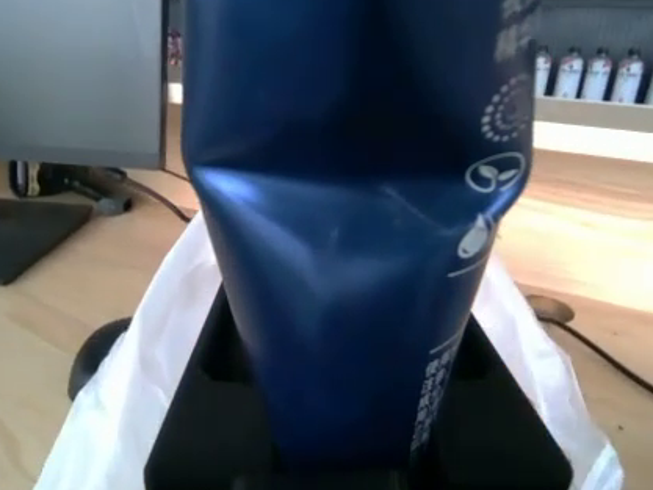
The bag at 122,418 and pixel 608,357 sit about 0.377 meters from each other.
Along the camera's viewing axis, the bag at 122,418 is 0.235 meters out.
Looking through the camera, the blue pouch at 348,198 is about 0.056 meters away.
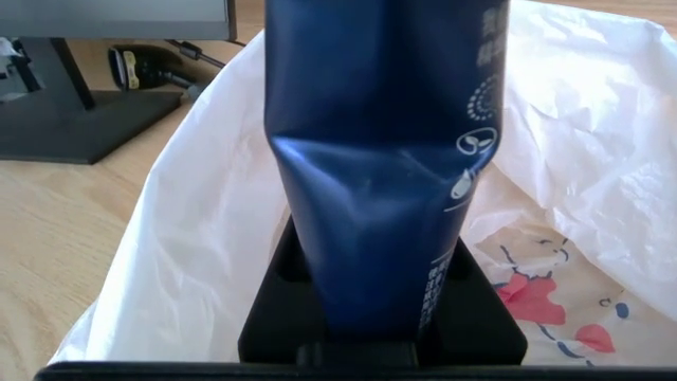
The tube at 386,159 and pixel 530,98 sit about 0.157 meters from each other.
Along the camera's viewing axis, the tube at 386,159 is 0.052 meters out.
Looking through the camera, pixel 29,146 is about 0.359 meters away.
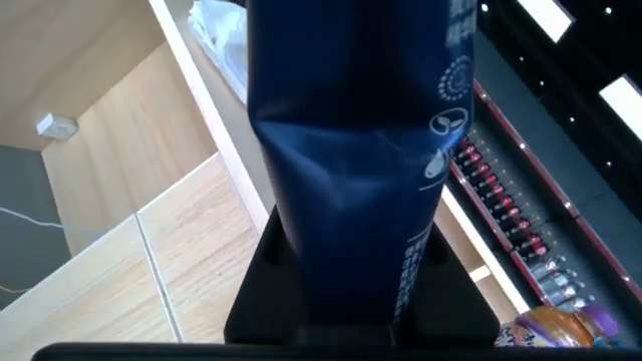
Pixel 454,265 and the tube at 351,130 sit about 0.048 meters from each other.
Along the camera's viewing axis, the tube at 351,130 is 0.052 meters out.
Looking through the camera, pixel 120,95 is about 1.157 meters away.
